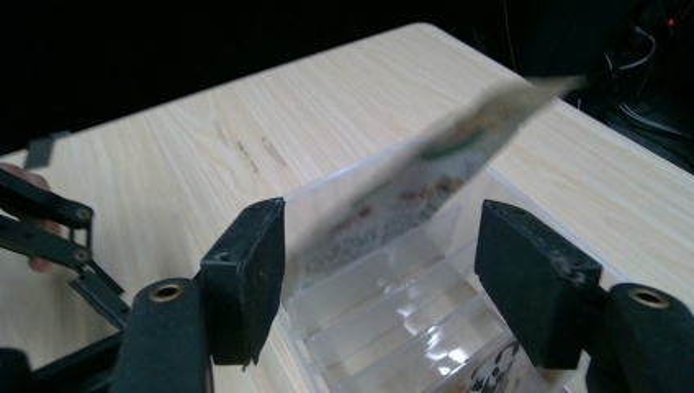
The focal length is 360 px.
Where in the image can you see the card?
(426, 174)

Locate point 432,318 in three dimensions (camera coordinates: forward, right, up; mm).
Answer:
(244, 59, -84)

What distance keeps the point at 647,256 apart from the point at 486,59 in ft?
0.981

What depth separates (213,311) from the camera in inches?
2.65

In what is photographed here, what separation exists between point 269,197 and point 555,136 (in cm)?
29.5

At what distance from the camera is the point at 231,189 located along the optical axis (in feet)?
1.069

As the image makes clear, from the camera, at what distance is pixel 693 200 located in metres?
0.307

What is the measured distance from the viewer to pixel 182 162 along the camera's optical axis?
1.149 feet

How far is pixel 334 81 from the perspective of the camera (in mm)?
436

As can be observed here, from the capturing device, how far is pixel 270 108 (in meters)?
0.403

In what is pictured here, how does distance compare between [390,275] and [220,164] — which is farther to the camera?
[220,164]

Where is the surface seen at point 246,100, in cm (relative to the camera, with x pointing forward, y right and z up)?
(41.4, -11.7, 11.2)

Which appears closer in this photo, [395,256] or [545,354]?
[545,354]

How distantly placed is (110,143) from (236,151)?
13.8 centimetres

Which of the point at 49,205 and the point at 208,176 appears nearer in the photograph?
the point at 49,205

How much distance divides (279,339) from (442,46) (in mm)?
428

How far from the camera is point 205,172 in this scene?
341 mm

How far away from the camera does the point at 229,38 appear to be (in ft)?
2.340
